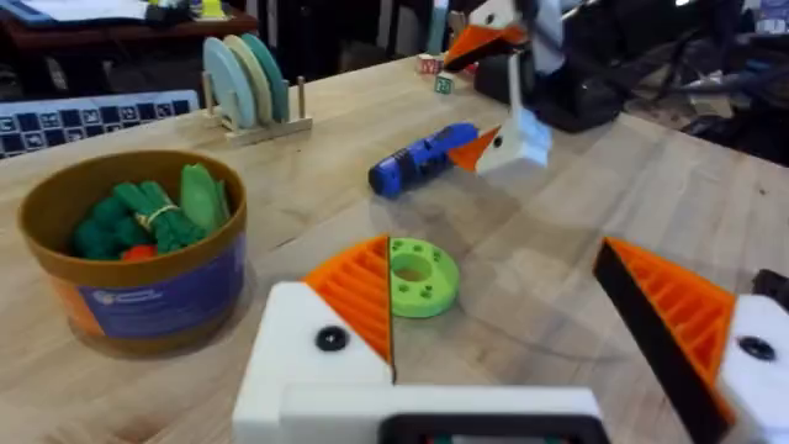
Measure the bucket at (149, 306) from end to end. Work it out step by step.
Physical size ≈ 15.1 cm
Endpoints: (132, 152), (132, 352)
Size in the image = 352 − 152 = 200 px
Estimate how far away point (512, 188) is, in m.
0.584
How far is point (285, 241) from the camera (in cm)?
44.1
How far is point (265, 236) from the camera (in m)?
0.445
